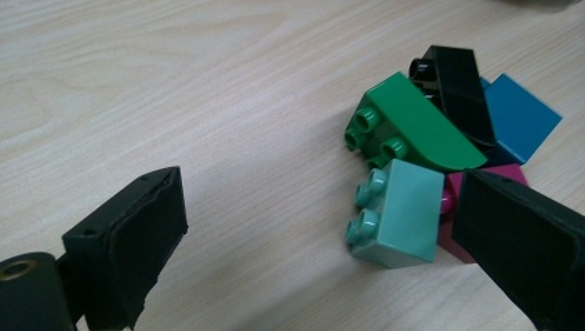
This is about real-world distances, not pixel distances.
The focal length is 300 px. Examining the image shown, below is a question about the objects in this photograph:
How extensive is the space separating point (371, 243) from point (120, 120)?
0.397ft

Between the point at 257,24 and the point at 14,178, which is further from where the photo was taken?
the point at 257,24

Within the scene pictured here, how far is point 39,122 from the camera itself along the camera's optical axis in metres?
0.134

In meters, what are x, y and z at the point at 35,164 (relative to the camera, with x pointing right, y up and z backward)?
(-0.109, 0.000, -0.126)

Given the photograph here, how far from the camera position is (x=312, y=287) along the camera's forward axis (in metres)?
0.117

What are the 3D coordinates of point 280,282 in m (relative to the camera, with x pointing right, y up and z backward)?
(-0.005, -0.046, -0.117)

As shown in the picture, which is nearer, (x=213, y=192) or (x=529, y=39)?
(x=213, y=192)

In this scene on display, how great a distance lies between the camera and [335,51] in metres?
0.163

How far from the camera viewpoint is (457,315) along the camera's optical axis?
0.389 feet

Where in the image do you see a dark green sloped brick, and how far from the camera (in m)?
(406,127), 0.111 m

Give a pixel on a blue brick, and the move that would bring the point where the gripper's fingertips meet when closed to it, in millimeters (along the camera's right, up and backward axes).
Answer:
[518, 117], offset (81, 27, -5)

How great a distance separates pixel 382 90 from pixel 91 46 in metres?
0.145

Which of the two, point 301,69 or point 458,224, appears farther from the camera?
point 301,69

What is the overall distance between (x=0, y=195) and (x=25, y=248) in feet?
0.086

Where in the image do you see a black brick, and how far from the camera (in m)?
(455, 83), 0.122 m

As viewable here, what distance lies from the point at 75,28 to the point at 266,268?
0.512ft

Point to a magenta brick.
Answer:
(453, 200)

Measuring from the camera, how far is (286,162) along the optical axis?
0.448 ft

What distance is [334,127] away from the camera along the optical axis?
14.6 cm

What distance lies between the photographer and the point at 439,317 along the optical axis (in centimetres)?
11.7

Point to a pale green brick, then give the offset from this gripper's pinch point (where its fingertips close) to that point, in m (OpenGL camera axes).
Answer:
(400, 213), offset (0.026, -0.008, 0.015)

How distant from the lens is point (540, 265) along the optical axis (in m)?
0.065
